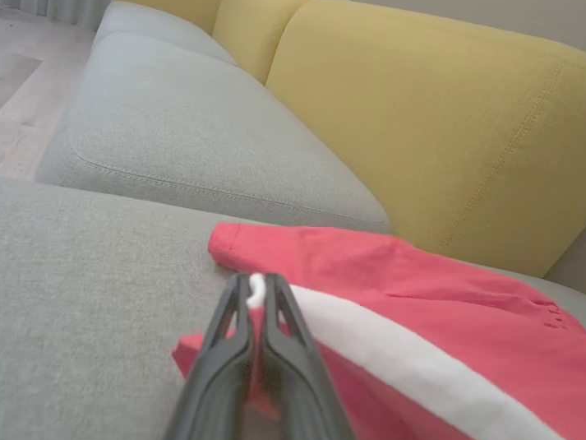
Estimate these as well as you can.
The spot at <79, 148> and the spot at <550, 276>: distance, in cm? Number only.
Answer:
86.3
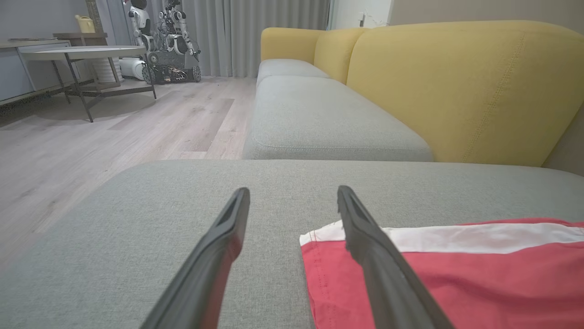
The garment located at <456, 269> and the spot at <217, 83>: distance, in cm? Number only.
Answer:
324.3
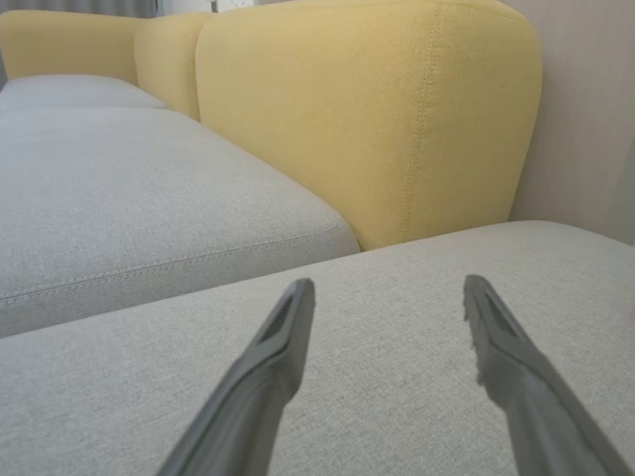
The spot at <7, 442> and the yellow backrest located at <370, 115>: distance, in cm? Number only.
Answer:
53.1
